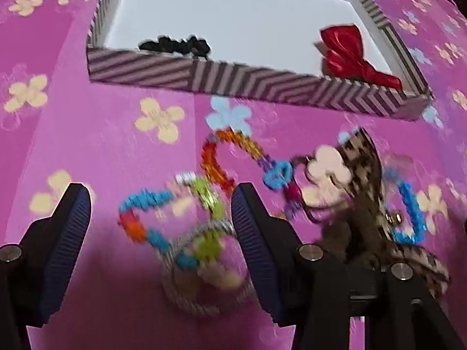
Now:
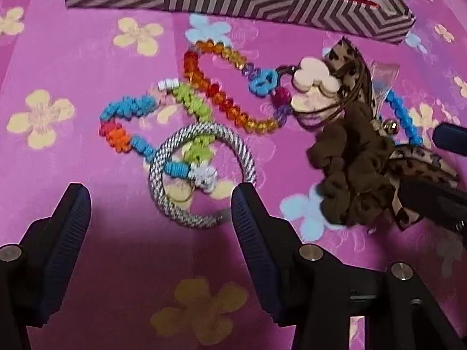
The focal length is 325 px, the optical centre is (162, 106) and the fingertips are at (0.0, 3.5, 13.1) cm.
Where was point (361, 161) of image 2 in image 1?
[360, 262]
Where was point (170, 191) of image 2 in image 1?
[180, 282]
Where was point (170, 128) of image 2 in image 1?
[185, 222]
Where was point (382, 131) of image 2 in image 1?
[386, 226]
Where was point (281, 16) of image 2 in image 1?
[301, 99]
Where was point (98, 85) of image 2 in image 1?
[118, 171]
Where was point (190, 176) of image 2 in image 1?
[199, 273]
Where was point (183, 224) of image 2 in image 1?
[189, 315]
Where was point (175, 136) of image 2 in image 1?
[189, 231]
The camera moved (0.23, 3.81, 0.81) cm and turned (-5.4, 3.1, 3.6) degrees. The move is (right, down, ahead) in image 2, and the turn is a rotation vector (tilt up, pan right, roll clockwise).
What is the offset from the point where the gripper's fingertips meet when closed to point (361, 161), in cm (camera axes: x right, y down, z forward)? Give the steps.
In image 1: (360, 262)
Lens distortion: too large to triangulate
Depth ≈ 15.1 cm
Right of the camera ≈ 10.8 cm
Down from the camera ≈ 2.9 cm
Offset = (right, down, depth) - fingertips = (10.8, 2.9, 15.1) - (0.0, 3.5, 13.1) = (10.8, -0.6, 2.0) cm
Between the fingers? no
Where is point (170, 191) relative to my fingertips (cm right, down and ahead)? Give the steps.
In image 1: (180, 282)
Lens distortion: too large to triangulate
Depth ≈ 16.5 cm
Right of the camera = (x - centre x) · depth / focal length = (170 - 162) · 16.5 / 325 = 0.4 cm
Down from the camera = (y - centre y) · depth / focal length = (191 - 106) · 16.5 / 325 = 4.3 cm
Offset = (right, down, depth) - fingertips = (0.4, 4.3, 16.5) - (0.0, 3.5, 13.1) = (0.4, 0.8, 3.4) cm
Between the fingers? no
